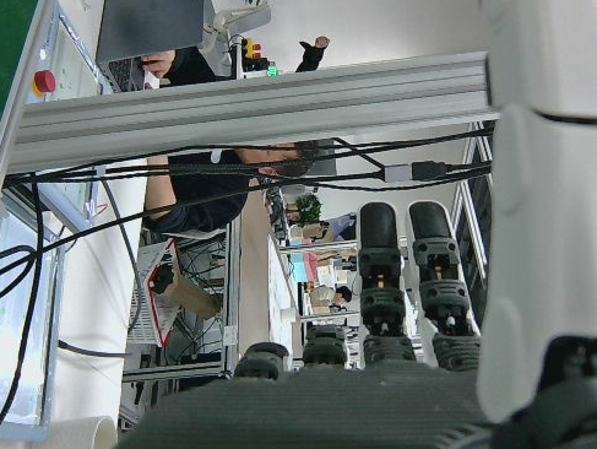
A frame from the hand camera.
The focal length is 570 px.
Q: the point at x=104, y=66 or the point at x=506, y=443 nearer to camera
Reply in plain English.
A: The point at x=506, y=443 is nearer the lens.
Q: Find which of the point at x=68, y=376 and the point at x=554, y=387 lies farther from the camera. Reply in plain English.
A: The point at x=68, y=376 is the more distant one.
Q: what depth is the point at x=183, y=439 at
(in meters) Roughly is fine. Reply in plain English.
A: The camera is 0.08 meters from the point at x=183, y=439.
